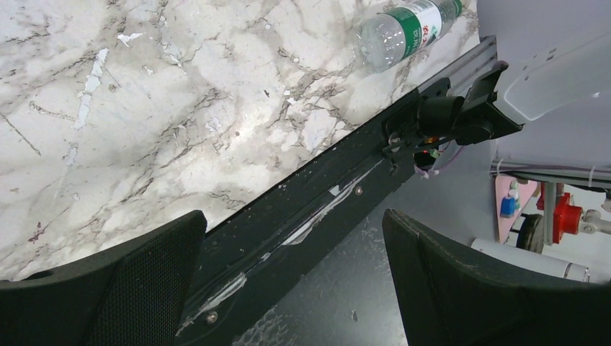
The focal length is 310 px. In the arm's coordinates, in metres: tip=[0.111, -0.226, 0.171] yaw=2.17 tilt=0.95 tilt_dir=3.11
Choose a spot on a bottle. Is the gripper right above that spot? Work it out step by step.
Bottle: at (401, 30)
Going straight down, the gripper lands at: (178, 174)
Offset right in the picture ≈ 0.237 m
Offset up in the picture ≈ 0.150 m
Picture right, in the arm's axes = (cos(yaw), sin(yaw)) = (cos(2.17), sin(2.17)) = (-0.564, 0.826)
Picture up, in the arm's axes = (-sin(yaw), cos(yaw)) = (-0.826, -0.564)
Move = offset right × picture right + offset up × picture up = 0.237 × (-0.564, 0.826) + 0.150 × (-0.826, -0.564) = (-0.258, 0.111) m
Goal = tip + move = (0.111, -0.226) + (-0.258, 0.111) = (-0.147, -0.115) m
Length of the move = √((-0.258)² + 0.111²) = 0.281 m
Lined up (within 0.02 m)? 0.281 ≥ 0.02, so no
